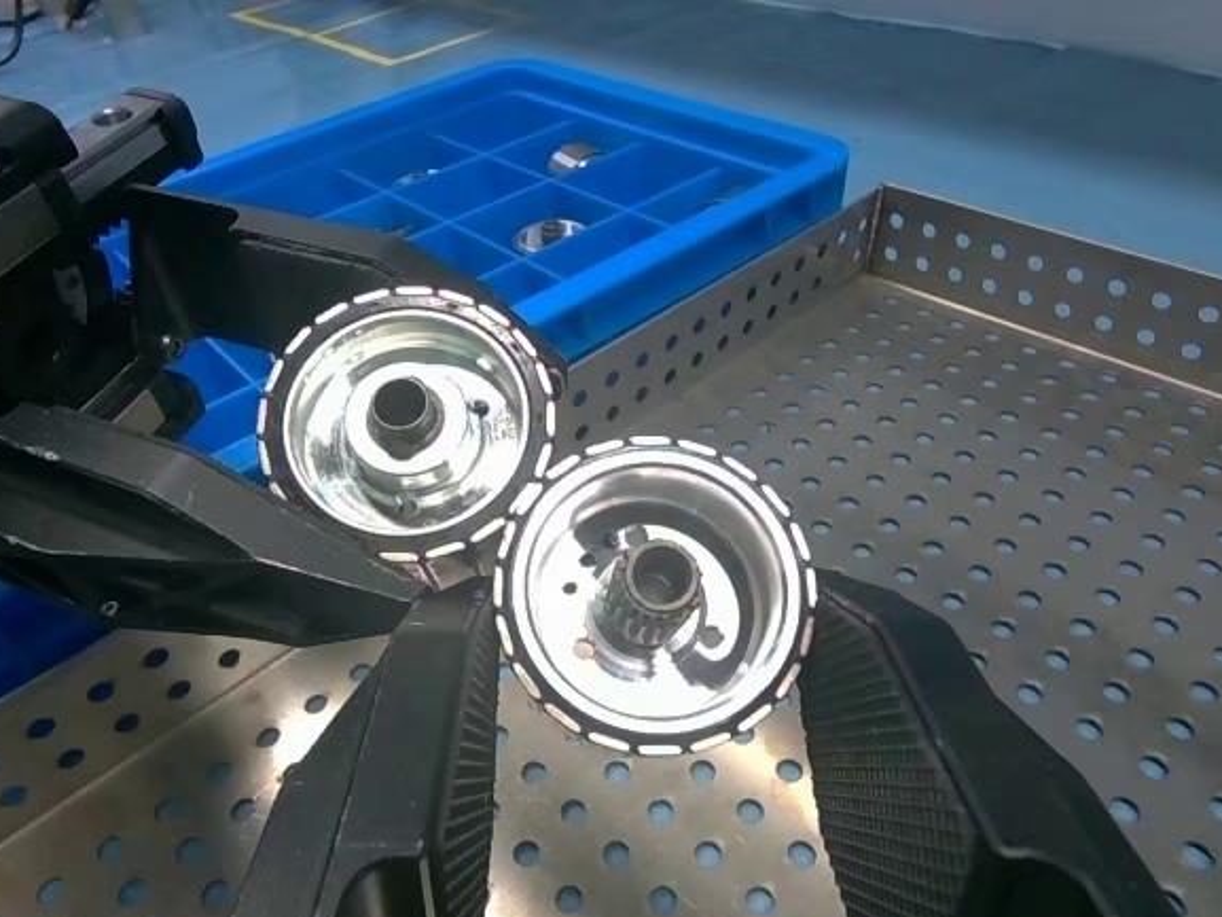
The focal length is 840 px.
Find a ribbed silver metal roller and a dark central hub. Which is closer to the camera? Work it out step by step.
Ribbed silver metal roller: pixel (653, 577), depth ≈ 9.3 cm
Dark central hub: pixel (403, 414), depth ≈ 11.5 cm
Depths: 9.3 < 11.5
Closer to the camera: ribbed silver metal roller
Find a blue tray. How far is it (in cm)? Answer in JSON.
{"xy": [699, 189], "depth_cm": 41.4}
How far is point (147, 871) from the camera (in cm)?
21.3
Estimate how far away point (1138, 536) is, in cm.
26.5
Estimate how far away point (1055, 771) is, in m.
0.064
